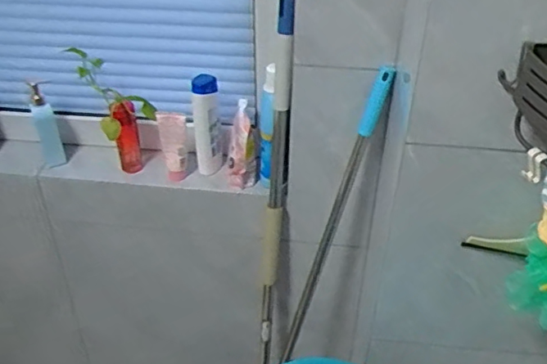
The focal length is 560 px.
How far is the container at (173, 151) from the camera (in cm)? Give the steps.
Edges: (170, 112), (175, 181)
Physical span ≈ 13.7 cm
Span in the image = √((175 − 170)² + (181 − 112)²) = 69 px
Distance from the camera = focal length × physical span / span in the image = 560 × 13.7 / 69 = 111.2 cm
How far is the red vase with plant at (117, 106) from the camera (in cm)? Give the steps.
Edges: (72, 46), (138, 171)
Physical span ≈ 28.0 cm
Span in the image = √((138 − 72)² + (171 − 46)²) = 141 px
Distance from the camera = focal length × physical span / span in the image = 560 × 28.0 / 141 = 111.2 cm
